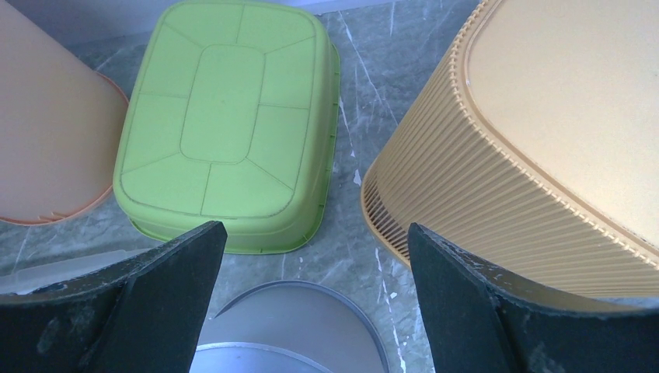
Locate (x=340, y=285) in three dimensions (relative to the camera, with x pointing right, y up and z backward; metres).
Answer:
(0.016, -0.127, -0.441)

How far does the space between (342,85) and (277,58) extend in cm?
11.8

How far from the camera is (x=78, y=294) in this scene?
0.067 m

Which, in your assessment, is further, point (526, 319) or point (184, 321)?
point (184, 321)

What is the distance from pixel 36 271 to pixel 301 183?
0.381 m

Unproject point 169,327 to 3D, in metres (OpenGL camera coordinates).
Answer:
(-0.047, -0.041, -0.098)

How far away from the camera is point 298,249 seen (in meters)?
0.451

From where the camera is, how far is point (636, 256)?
6.63 inches

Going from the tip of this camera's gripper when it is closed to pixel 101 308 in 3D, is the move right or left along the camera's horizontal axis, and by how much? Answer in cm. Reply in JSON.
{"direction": "left", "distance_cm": 4.2}

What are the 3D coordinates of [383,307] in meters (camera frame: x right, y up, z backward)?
(0.071, -0.154, -0.434)

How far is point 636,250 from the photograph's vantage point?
0.549ft

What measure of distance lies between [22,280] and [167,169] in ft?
0.868

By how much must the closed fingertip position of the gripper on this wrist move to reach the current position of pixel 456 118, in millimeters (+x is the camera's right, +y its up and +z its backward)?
(79, 57, -42)

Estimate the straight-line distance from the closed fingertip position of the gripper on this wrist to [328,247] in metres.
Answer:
0.310

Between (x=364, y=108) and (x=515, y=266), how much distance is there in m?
0.320

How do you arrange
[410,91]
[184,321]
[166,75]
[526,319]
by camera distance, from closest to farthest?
[526,319]
[184,321]
[166,75]
[410,91]

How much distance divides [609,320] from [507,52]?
188 millimetres

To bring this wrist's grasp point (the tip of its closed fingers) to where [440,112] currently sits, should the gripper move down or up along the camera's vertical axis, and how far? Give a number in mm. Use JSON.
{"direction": "up", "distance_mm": 64}

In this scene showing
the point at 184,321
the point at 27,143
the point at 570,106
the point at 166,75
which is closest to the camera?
the point at 184,321

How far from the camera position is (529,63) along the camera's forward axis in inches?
7.48

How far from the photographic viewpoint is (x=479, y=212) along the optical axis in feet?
0.756

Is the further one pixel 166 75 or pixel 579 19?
pixel 166 75

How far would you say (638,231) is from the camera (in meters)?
0.168

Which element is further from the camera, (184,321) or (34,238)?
(34,238)

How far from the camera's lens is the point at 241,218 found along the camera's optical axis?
0.382 m

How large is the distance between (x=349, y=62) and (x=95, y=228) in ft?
1.440

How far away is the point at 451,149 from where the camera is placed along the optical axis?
20.8 centimetres
